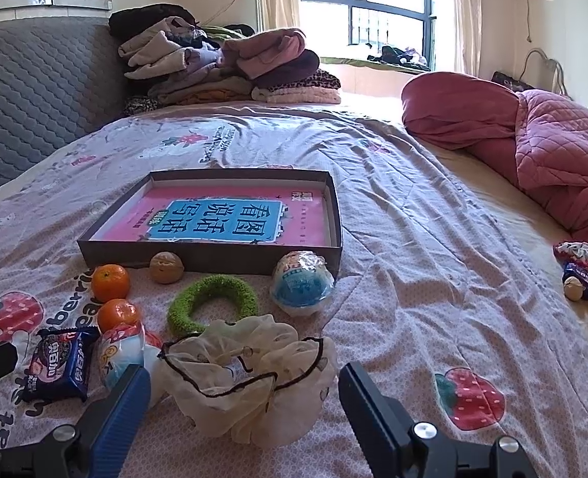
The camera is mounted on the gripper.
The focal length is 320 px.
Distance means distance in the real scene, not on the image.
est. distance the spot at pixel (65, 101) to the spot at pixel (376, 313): 123.0 cm
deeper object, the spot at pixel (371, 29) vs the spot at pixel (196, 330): the spot at pixel (371, 29)
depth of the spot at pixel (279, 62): 116.9 cm
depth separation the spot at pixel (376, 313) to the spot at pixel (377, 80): 232.7 cm
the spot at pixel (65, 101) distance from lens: 86.1 cm
